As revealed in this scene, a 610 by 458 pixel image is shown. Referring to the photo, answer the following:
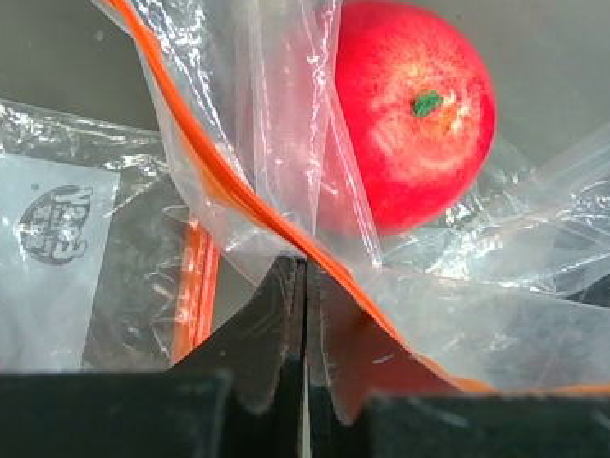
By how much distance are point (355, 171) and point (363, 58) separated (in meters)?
0.03

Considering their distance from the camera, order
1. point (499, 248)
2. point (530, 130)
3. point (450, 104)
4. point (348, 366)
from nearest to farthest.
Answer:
1. point (348, 366)
2. point (450, 104)
3. point (499, 248)
4. point (530, 130)

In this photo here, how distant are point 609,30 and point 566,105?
0.198 feet

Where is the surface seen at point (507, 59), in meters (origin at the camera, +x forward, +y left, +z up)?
(0.299, -0.096, 0.080)

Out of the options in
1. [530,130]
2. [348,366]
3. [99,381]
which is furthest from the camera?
[530,130]

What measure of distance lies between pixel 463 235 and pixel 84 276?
15.1cm

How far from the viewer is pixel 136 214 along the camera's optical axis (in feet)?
0.70

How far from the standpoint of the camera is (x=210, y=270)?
0.22 metres

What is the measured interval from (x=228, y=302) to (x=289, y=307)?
11.7 centimetres

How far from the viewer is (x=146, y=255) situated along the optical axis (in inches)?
8.36

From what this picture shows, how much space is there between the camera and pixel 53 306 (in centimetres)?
19.9

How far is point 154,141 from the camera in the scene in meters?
0.22

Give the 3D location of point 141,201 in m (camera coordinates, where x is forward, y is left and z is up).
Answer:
(0.214, 0.055, 0.010)

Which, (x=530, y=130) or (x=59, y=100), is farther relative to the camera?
(x=530, y=130)

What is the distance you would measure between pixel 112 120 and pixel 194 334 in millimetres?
77

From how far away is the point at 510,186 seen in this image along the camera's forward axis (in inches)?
11.40

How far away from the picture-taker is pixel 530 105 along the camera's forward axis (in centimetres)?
30.0

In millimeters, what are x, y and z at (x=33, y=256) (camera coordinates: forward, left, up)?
(198, 84, -8)

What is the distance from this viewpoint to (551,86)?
0.31 m

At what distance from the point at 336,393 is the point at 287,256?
0.07 m

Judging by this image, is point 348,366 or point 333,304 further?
point 333,304

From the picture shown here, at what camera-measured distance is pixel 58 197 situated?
20.3 centimetres
